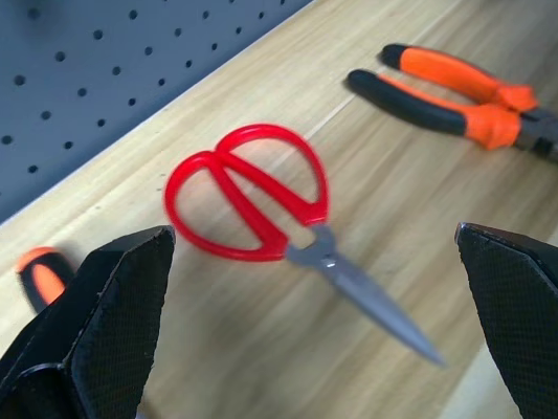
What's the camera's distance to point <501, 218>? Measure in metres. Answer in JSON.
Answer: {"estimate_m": 0.221}
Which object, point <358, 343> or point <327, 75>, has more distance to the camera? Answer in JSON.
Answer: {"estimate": "point <327, 75>"}
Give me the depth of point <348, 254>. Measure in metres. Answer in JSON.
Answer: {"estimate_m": 0.215}
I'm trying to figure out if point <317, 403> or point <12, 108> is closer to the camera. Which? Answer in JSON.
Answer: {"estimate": "point <317, 403>"}
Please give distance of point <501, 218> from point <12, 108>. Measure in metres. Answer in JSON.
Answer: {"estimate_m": 0.269}
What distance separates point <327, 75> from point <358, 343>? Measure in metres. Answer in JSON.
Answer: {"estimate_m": 0.188}
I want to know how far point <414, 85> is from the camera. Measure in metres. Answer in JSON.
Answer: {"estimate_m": 0.275}
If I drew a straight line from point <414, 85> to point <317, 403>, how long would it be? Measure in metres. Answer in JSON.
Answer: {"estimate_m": 0.208}
